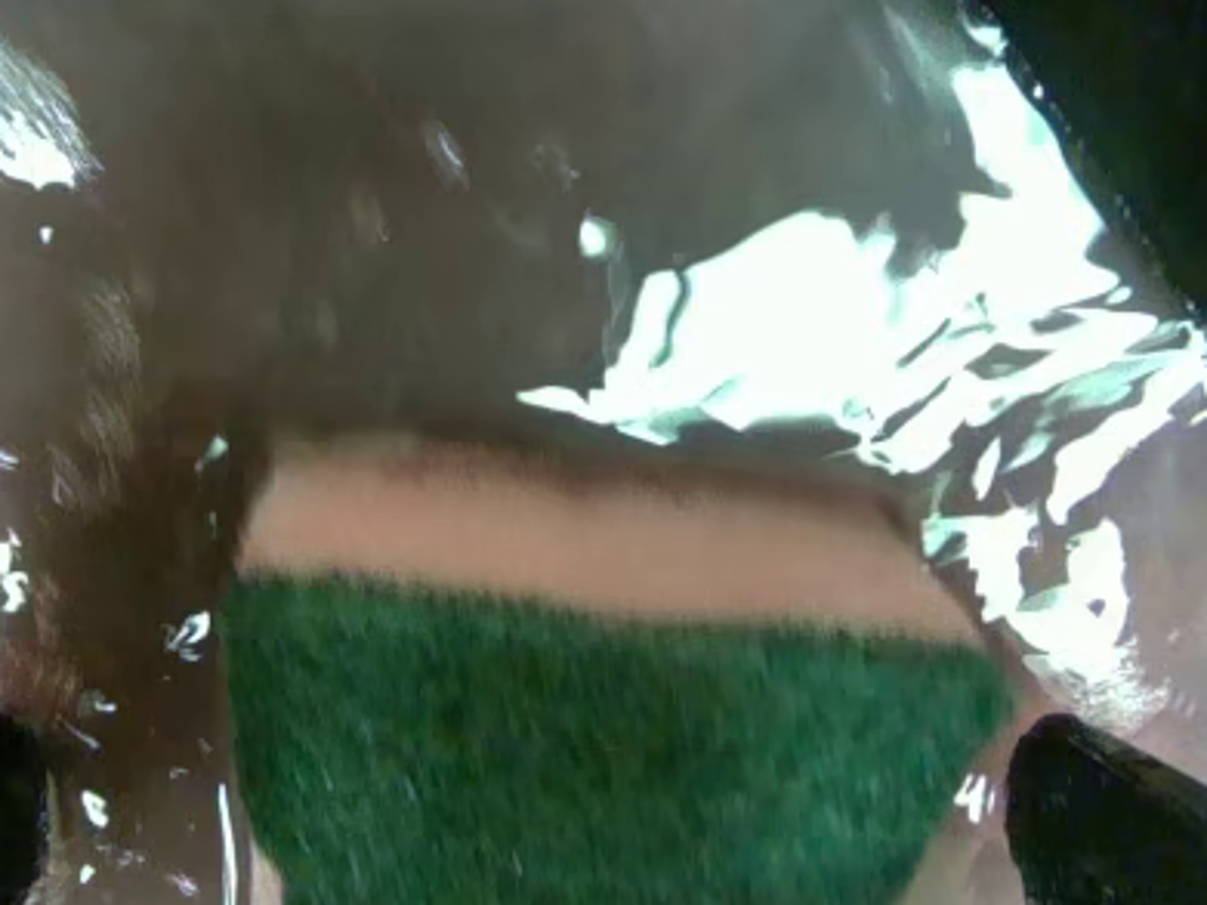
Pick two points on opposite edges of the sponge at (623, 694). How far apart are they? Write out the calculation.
Physical size ≈ 7.2 cm
Endpoints: (229, 694), (1010, 694)
Size in pixels = 1010 − 229 = 781 px
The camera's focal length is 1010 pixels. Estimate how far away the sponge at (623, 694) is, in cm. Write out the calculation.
Depth = focal length × physical size ÷ size in pixels = 1010 × 7.2 ÷ 781 = 9.3 cm
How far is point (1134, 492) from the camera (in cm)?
9.7
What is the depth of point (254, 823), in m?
0.091
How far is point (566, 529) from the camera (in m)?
0.088
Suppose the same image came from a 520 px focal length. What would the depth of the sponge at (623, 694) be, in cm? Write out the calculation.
Depth = focal length × physical size ÷ size in pixels = 520 × 7.2 ÷ 781 = 4.8 cm
